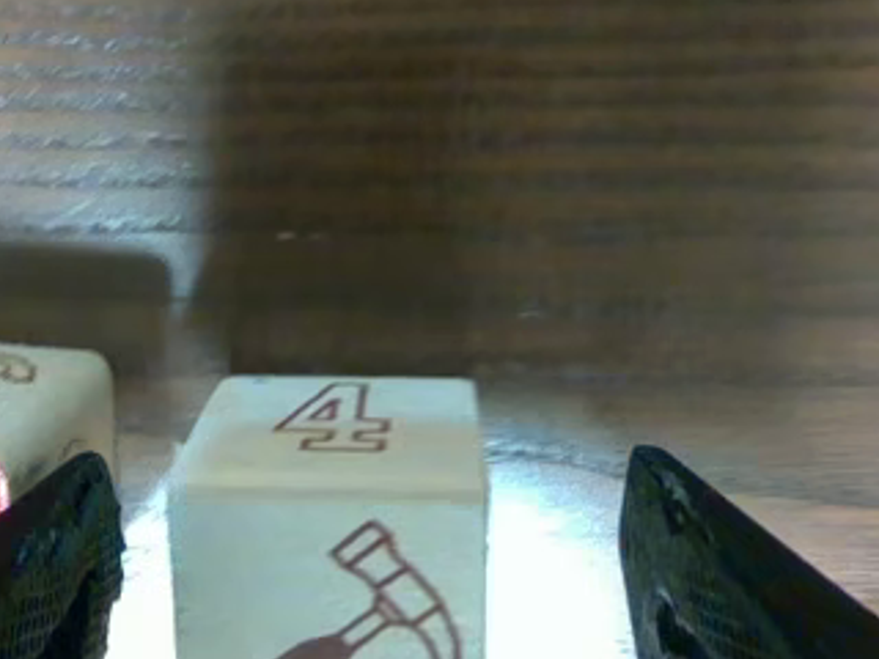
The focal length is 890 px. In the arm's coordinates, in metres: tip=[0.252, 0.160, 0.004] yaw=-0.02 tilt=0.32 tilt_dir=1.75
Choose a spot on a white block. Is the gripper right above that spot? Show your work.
White block: at (328, 470)
Going straight down, the gripper lands at: (352, 531)
Offset right in the image ≈ -0.002 m
Offset up in the image ≈ 0.011 m
Image right, in the arm's axes = (cos(yaw), sin(yaw)) = (cos(-0.02), sin(-0.02)) = (1.000, -0.020)
Image up, in the arm's axes = (-sin(yaw), cos(yaw)) = (0.020, 1.000)
Move = offset right × image right + offset up × image up = -0.002 × (1.000, -0.020) + 0.011 × (0.020, 1.000) = (-0.002, 0.011) m
Target = tip + move = (0.252, 0.160) + (-0.002, 0.011) = (0.250, 0.171) m
Length of the move = √((-0.002)² + 0.011²) = 0.011 m
Lined up (within 0.02 m)? 0.011 < 0.02, so yes
